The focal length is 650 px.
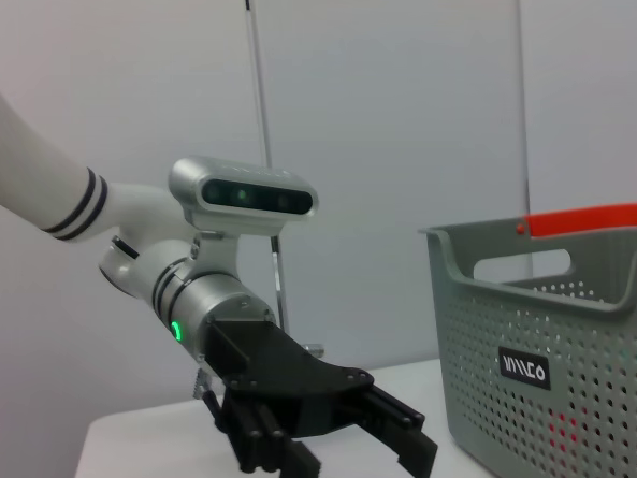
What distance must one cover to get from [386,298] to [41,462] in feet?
1.516

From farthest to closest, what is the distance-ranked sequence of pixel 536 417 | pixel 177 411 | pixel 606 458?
pixel 177 411
pixel 536 417
pixel 606 458

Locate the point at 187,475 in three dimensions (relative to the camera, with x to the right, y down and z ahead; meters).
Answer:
(-0.116, 0.209, 0.581)

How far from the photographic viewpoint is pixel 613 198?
29.26 inches

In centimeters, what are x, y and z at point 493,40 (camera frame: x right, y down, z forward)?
(22.9, -26.0, 85.6)

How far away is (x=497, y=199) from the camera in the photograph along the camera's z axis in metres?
0.878

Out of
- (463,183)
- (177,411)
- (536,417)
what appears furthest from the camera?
(463,183)

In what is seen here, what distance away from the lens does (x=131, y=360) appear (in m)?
0.794

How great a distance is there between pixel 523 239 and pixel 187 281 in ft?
1.136

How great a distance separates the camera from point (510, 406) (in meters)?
0.469

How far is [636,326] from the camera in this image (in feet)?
1.141

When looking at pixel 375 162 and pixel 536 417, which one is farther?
pixel 375 162

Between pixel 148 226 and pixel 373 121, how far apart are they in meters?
0.393

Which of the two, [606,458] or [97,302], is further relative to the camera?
[97,302]

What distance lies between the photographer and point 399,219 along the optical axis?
849 millimetres

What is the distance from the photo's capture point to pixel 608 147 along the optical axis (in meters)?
0.742

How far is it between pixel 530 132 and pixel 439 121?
4.93 inches

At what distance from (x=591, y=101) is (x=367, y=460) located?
0.488 metres

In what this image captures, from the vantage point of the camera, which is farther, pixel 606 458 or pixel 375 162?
pixel 375 162

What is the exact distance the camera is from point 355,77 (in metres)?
0.822

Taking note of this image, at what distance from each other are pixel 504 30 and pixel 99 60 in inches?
20.04

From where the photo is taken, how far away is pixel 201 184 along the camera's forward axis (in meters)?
0.414

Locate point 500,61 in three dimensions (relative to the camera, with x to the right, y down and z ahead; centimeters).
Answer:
(23.9, -23.4, 86.1)
